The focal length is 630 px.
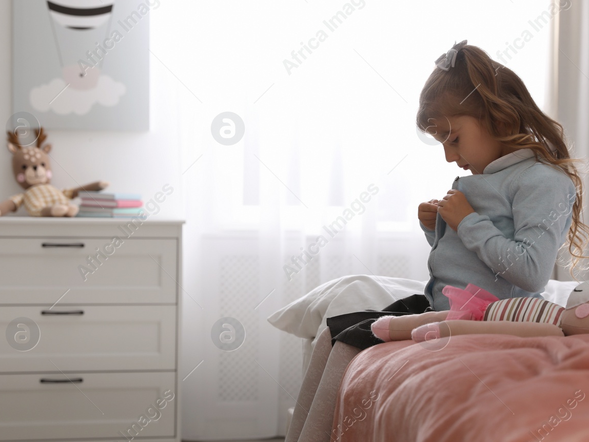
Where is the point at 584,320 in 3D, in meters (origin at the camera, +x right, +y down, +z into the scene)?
(0.43, 0.15, 0.91)

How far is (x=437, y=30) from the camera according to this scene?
2.60 metres

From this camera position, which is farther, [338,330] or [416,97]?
[416,97]

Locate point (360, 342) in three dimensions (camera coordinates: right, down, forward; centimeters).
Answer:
(11, 21, 109)

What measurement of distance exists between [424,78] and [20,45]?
5.25 ft

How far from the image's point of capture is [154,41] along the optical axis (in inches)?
101

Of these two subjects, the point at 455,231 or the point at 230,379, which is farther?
the point at 230,379

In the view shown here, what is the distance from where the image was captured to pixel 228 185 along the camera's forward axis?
251 centimetres

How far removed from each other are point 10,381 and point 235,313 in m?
0.81

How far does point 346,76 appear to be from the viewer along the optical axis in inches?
101

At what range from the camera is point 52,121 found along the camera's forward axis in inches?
99.8

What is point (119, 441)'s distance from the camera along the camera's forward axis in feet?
6.97

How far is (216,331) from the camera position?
2.48 meters

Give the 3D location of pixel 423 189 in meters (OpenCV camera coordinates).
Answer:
(0.53, -0.13, 2.59)

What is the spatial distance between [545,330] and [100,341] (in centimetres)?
163

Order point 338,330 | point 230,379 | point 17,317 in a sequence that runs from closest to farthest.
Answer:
point 338,330 < point 17,317 < point 230,379

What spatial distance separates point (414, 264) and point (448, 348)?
70.6 inches

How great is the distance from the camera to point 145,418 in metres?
2.14

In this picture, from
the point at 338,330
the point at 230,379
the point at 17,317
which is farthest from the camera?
the point at 230,379

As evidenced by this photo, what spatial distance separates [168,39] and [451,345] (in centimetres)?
207

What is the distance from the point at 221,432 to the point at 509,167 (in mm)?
1660

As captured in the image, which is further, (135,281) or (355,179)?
(355,179)

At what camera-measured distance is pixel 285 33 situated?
255 cm
